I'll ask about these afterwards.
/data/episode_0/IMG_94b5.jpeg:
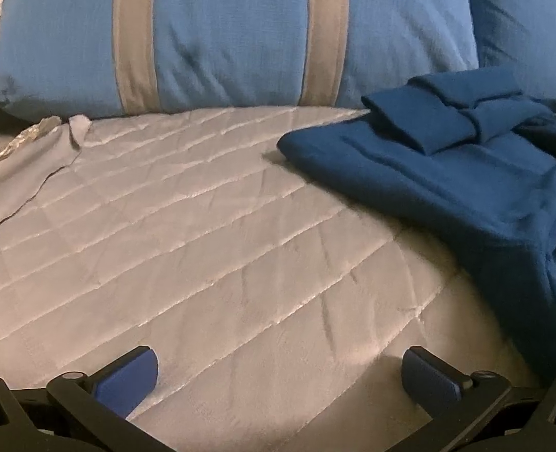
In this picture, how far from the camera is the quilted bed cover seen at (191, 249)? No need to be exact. 21 centimetres
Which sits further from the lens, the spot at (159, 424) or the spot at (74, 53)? the spot at (74, 53)
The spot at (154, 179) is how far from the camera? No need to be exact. 29 centimetres
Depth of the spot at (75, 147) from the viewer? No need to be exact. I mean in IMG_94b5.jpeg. 30 centimetres
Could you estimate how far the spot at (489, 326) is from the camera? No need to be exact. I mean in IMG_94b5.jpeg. 15 centimetres
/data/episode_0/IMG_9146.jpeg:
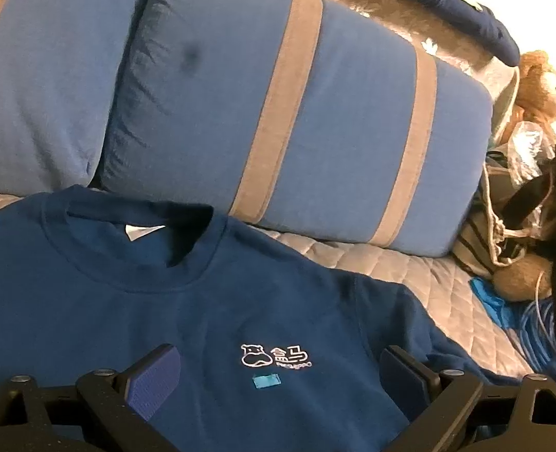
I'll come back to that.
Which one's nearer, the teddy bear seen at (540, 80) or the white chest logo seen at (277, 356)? the white chest logo
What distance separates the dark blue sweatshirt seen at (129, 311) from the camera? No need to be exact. 27 centimetres
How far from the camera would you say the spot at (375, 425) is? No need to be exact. 25 centimetres
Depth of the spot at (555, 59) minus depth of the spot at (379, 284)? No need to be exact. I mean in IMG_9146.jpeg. 47 centimetres
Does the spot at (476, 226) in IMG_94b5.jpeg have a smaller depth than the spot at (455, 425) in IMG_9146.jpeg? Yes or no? no
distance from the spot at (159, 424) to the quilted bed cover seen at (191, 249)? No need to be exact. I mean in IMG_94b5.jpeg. 11 centimetres
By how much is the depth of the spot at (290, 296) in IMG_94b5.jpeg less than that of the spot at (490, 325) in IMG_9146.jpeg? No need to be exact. 31 centimetres
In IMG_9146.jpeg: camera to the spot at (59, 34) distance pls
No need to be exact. 31 centimetres
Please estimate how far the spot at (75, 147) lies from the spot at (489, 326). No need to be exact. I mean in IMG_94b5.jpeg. 34 centimetres
